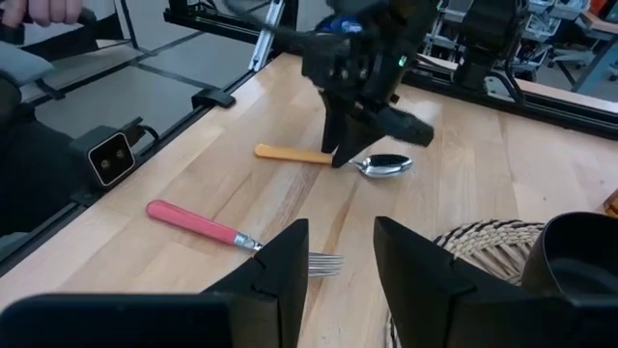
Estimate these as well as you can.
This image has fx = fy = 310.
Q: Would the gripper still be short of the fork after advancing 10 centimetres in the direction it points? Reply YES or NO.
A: YES
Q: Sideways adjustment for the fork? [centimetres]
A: left 15.3 centimetres
